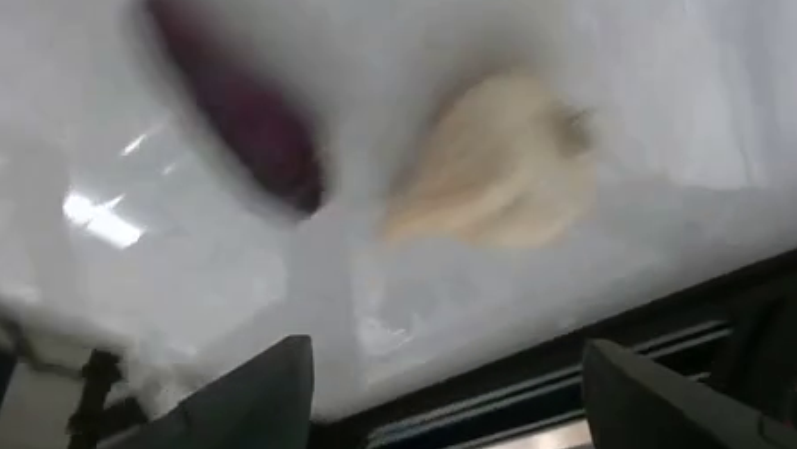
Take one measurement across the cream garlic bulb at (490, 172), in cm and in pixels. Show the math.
Physical span ≈ 3.9 cm
Opposite edges: (486, 246), (497, 75)
Span in pixels = √((497 - 486)² + (246 - 75)²) = 171 px
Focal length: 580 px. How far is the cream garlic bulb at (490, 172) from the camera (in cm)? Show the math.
Depth = focal length × physical span / span in pixels = 580 × 3.9 / 171 = 13.2 cm
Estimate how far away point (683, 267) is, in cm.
22.2
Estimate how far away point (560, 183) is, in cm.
12.5
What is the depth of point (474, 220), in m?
0.134
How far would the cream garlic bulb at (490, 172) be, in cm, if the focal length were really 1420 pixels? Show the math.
Depth = focal length × physical span / span in pixels = 1420 × 3.9 / 171 = 32.4 cm
